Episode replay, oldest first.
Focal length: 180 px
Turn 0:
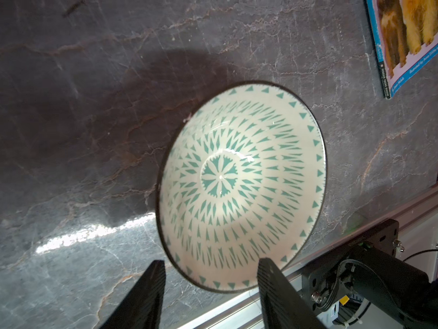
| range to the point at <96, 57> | 11.3 centimeters |
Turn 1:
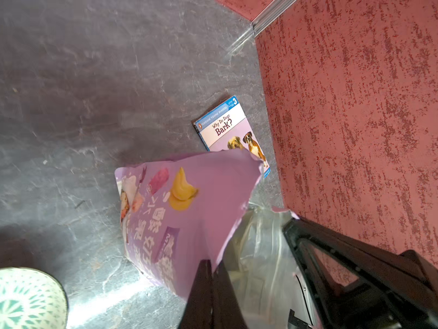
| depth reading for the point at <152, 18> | 38.9 centimeters |
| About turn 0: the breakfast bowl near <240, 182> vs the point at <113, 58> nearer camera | the point at <113, 58> |
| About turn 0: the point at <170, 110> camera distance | 13.8 centimeters |
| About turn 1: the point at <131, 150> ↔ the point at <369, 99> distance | 56.8 centimeters |
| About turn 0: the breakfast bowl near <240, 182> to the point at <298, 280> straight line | 16.7 centimeters |
